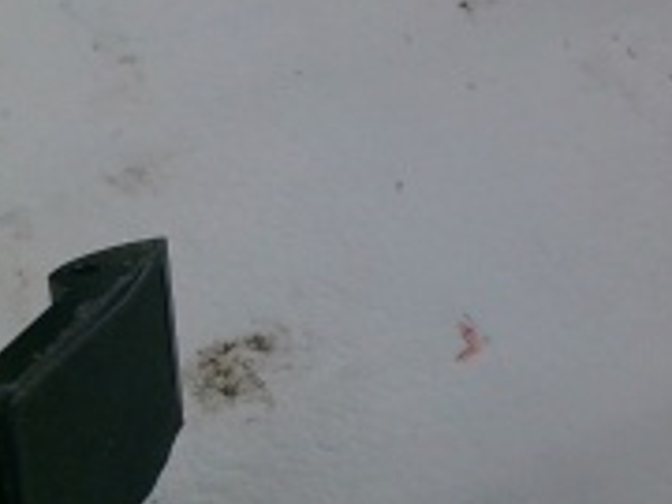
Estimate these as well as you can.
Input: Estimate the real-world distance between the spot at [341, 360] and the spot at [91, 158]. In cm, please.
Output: about 10.8 cm
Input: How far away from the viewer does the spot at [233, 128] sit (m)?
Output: about 0.256 m
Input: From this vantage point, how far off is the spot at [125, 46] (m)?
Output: about 0.291 m
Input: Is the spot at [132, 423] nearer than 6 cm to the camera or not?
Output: no
